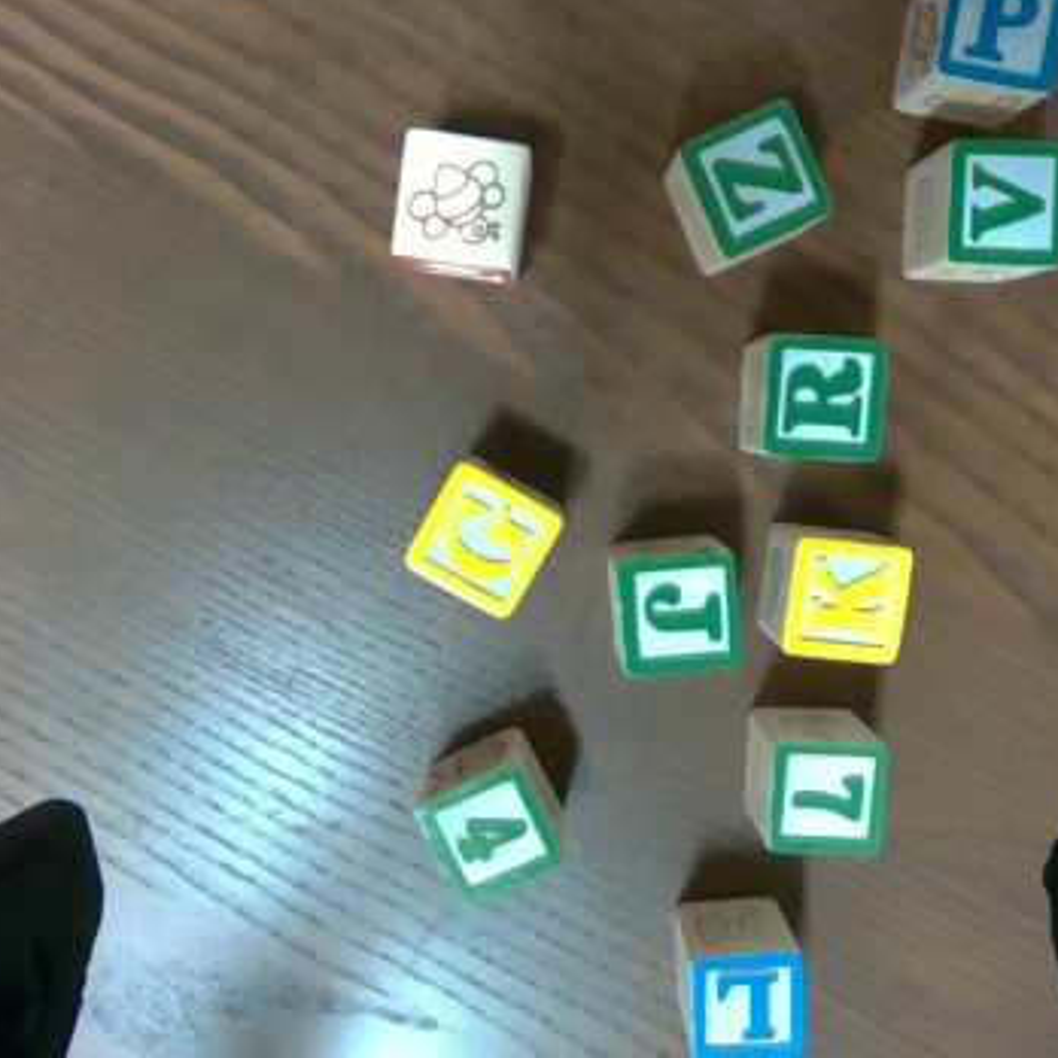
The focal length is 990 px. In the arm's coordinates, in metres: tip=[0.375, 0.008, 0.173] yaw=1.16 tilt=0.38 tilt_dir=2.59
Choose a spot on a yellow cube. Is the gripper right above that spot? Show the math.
Yellow cube: pixel (487, 530)
Where the gripper would land: (528, 599)
Offset right in the image ≈ -0.011 m
Offset up in the image ≈ 0.017 m
Image right, in the arm's axes = (cos(yaw), sin(yaw)) = (cos(1.16), sin(1.16)) = (0.399, 0.917)
Image up, in the arm's axes = (-sin(yaw), cos(yaw)) = (-0.917, 0.399)
Move = offset right * image right + offset up * image up = -0.011 * (0.399, 0.917) + 0.017 * (-0.917, 0.399) = (-0.020, -0.003) m
Goal = tip + move = (0.375, 0.008) + (-0.020, -0.003) = (0.355, 0.005) m
Length of the move = sqrt((-0.020)^2 + (-0.003)^2) = 0.02022 m
Lined up (within 0.02 m)? 0.02022 >= 0.02, so no
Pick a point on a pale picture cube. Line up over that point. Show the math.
Pale picture cube: pixel (469, 174)
Where the gripper would land: (528, 599)
Offset right in the image ≈ -0.016 m
Offset up in the image ≈ 0.103 m
Image right, in the arm's axes = (cos(yaw), sin(yaw)) = (cos(1.16), sin(1.16)) = (0.399, 0.917)
Image up, in the arm's axes = (-sin(yaw), cos(yaw)) = (-0.917, 0.399)
Move = offset right * image right + offset up * image up = -0.016 * (0.399, 0.917) + 0.103 * (-0.917, 0.399) = (-0.101, 0.026) m
Goal = tip + move = (0.375, 0.008) + (-0.101, 0.026) = (0.274, 0.034) m
Length of the move = sqrt((-0.101)^2 + 0.026^2) = 0.104 m
Already lined up (within 0.02 m)? 0.104 >= 0.02, so no
